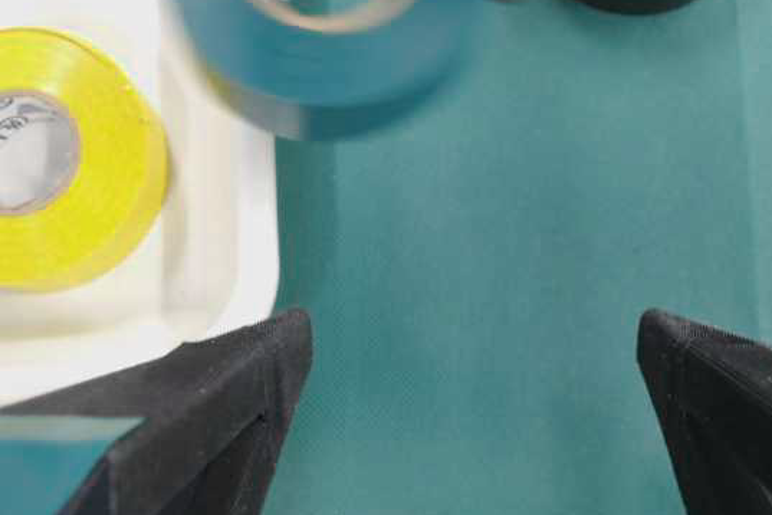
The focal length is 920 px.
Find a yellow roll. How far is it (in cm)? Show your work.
Location: (62, 238)
Opposite edges: (84, 42), (84, 281)
Span in the image = 281 − 42 = 239 px
Actual span ≈ 6.8 cm
Distance from the camera = focal length × actual span / span in the image = 920 × 6.8 / 239 = 26.2 cm
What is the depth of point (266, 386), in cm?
14.4
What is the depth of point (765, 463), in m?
0.106
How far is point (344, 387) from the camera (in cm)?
26.4
